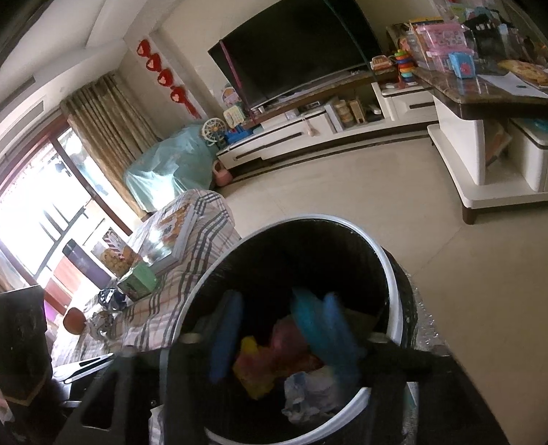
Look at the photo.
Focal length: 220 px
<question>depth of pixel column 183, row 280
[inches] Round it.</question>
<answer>11 inches</answer>
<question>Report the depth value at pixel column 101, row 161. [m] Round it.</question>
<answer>1.94 meters</answer>
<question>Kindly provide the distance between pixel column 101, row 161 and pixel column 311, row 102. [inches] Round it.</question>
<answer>91 inches</answer>
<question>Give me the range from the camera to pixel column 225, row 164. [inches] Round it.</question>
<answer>82 inches</answer>
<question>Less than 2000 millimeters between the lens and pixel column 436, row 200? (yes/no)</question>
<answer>Yes</answer>
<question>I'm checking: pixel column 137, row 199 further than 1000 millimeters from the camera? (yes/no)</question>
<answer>Yes</answer>
